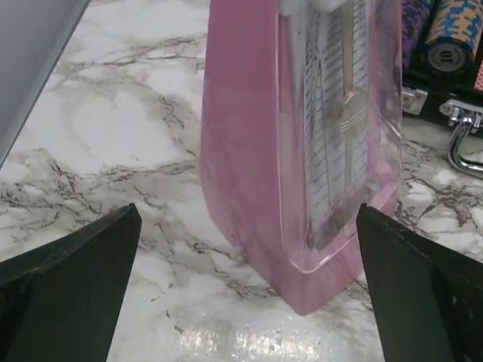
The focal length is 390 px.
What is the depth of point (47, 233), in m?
0.280
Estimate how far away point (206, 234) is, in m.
0.271
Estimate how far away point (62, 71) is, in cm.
36.2
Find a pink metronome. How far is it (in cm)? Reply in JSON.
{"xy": [301, 105], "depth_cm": 12.7}
